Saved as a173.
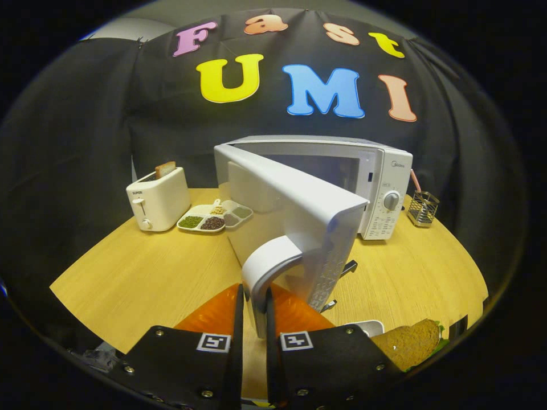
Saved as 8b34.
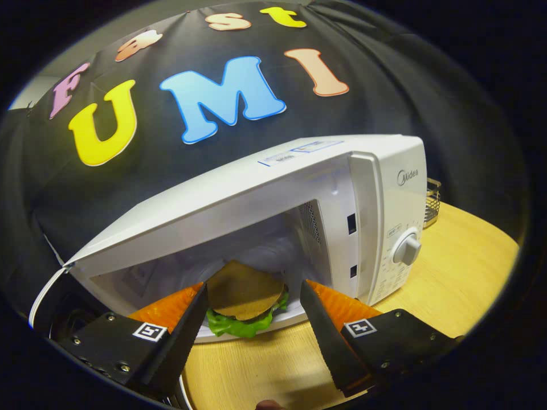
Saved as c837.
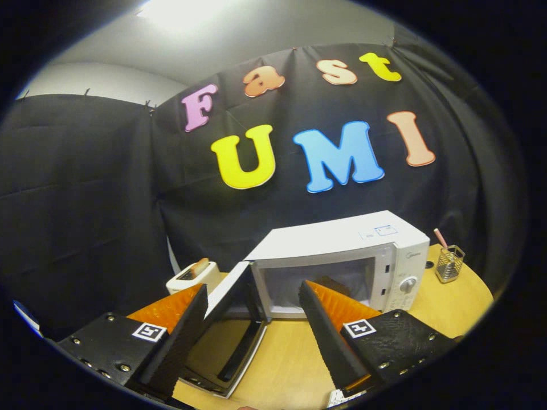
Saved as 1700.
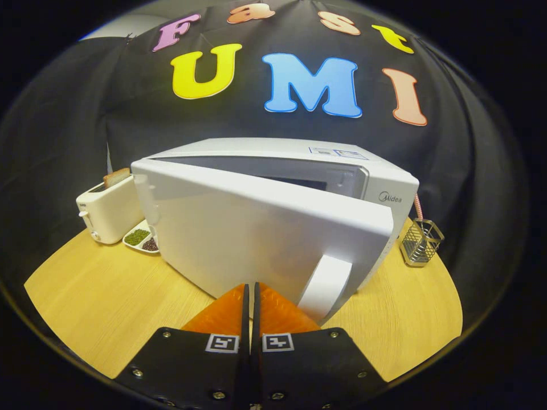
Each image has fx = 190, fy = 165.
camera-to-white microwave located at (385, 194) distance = 18.1 centimetres.
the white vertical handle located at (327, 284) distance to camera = 9.9 centimetres.
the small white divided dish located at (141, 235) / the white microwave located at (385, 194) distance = 53.5 centimetres.
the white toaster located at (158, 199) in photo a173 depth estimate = 42.4 centimetres.
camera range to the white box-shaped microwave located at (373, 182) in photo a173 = 34.2 centimetres.
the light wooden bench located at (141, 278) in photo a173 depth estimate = 28.6 centimetres.
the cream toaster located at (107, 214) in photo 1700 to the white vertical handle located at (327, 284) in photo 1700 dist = 50.4 centimetres.
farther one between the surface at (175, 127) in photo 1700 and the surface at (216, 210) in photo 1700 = The surface at (175, 127) in photo 1700.
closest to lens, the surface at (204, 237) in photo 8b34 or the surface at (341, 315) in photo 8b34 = The surface at (341, 315) in photo 8b34.
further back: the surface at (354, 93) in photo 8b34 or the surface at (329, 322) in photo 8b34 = The surface at (354, 93) in photo 8b34.
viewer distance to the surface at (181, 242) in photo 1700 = 21.4 centimetres.
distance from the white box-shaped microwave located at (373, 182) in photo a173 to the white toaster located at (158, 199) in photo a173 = 51.6 centimetres.
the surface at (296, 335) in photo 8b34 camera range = 18.8 centimetres.
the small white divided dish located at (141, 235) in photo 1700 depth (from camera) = 40.2 centimetres.
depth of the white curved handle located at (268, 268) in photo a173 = 10.7 centimetres.
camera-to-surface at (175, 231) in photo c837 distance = 94.3 centimetres.
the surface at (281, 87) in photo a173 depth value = 63.1 centimetres.
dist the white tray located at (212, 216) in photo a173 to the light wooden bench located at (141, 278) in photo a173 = 29.8 centimetres.
